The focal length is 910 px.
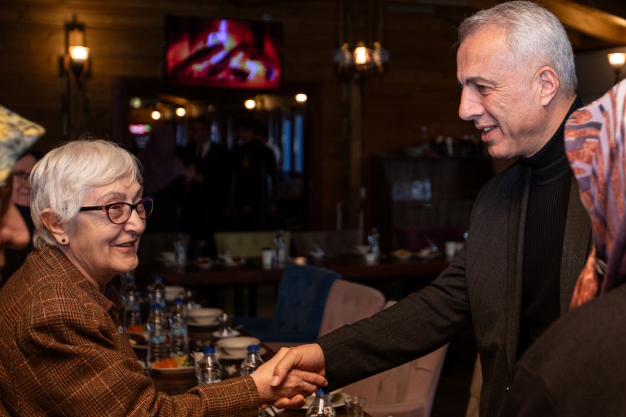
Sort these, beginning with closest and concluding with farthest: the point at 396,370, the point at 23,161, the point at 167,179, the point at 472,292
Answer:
1. the point at 472,292
2. the point at 396,370
3. the point at 23,161
4. the point at 167,179

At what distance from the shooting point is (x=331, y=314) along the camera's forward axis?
4.42 metres

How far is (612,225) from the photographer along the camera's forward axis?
3.70 ft

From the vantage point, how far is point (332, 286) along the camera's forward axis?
4579 mm

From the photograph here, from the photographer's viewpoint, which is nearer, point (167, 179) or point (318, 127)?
point (167, 179)

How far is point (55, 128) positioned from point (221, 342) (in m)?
6.86

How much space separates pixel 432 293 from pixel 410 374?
123 cm

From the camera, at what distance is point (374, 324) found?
233 centimetres

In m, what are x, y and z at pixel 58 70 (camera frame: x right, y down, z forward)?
(-2.72, -1.48, 9.99)

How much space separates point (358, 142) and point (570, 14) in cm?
298

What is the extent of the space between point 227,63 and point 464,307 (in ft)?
26.9

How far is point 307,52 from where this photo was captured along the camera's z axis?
35.8 ft

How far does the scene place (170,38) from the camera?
10.0 metres

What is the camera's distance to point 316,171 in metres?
11.0

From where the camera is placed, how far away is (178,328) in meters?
3.70

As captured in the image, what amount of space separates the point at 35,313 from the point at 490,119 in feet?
3.55

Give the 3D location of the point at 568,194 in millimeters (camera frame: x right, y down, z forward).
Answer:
(591, -32, 2096)

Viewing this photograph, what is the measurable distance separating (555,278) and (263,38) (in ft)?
28.3

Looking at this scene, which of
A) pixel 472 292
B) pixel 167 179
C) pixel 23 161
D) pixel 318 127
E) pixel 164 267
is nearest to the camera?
pixel 472 292

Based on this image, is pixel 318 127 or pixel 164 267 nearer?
pixel 164 267

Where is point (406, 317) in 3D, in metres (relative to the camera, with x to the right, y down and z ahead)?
(0.24, 0.28, 2.34)

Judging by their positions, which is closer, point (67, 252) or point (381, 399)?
point (67, 252)

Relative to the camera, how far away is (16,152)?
3.75 feet
